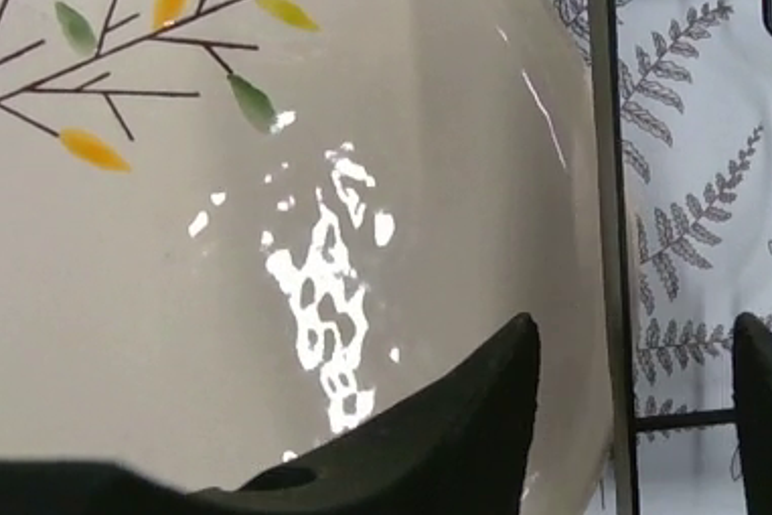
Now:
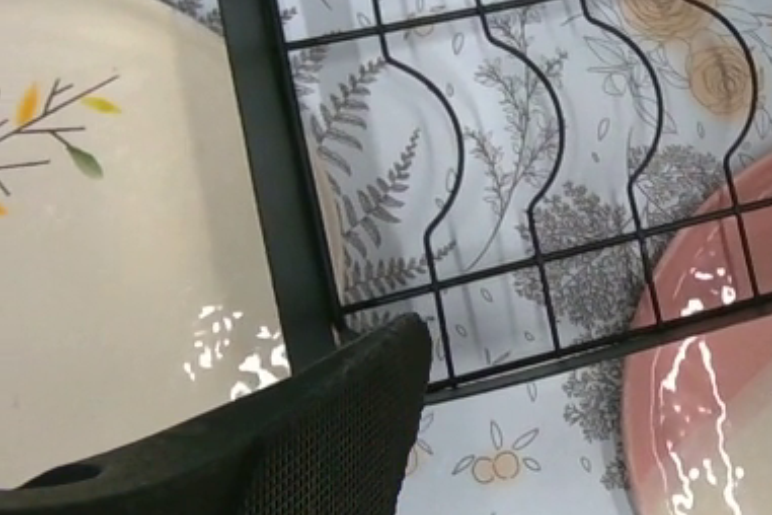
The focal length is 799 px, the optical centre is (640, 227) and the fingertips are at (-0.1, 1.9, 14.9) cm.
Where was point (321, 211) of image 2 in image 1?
[626, 229]
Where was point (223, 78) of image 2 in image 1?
out of view
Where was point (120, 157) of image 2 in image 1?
[308, 104]
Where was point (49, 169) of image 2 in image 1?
[198, 107]
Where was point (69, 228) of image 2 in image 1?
[221, 208]
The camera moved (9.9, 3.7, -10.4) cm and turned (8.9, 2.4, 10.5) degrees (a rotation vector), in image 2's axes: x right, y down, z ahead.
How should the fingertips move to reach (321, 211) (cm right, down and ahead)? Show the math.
In image 1: (626, 229)
Lens distortion: small
Without the rotation = (626, 229) rotated by (-8.9, -2.4, -10.5) degrees = (604, 359)
Shift in x = 604 − 321 = 283 px
Pixels from centre = 604 − 640 = -36 px
Depth = (focal length × move right − pixels from centre × move ahead) / shift = (799 × 9.9 − (-36) × (-10.4)) / 283 = (7910.1 − 374.4) / 283 = 7535.7 / 283 = 26.6 cm
Right of the camera = (x − centre x) × depth / focal length = (321 − 640) × 26.6 / 799 = -10.6 cm
Down from the camera = (y − centre y) × depth / focal length = (211 − 227) × 26.6 / 799 = -0.5 cm
Offset = (right, down, depth) − fingertips = (-10.6, -0.5, 26.6) − (-0.1, 1.9, 14.9) = (-10.5, -2.4, 11.7) cm
Would the fingertips close on that exact spot? no
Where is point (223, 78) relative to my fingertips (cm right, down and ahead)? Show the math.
In image 1: out of view, so can't triangulate
Depth by eye ≈ 27.4 cm
Right of the camera ≈ -14.5 cm
Down from the camera ≈ -5.2 cm
Offset = (right, down, depth) − fingertips = (-14.5, -5.2, 27.4) − (-0.1, 1.9, 14.9) = (-14.4, -7.1, 12.5) cm
Would the fingertips close on that exact spot? no
